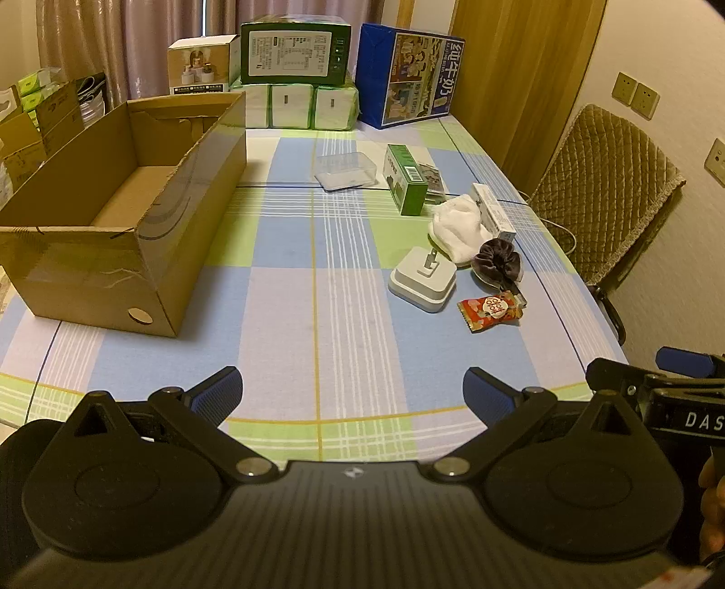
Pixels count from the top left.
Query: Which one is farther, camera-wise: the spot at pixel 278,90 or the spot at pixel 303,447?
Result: The spot at pixel 278,90.
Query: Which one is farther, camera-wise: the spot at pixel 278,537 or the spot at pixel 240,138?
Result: The spot at pixel 240,138.
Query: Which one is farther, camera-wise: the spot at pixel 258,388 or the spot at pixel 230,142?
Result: The spot at pixel 230,142.
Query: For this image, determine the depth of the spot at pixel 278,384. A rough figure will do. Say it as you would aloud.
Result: Two hundred seventy-seven millimetres.
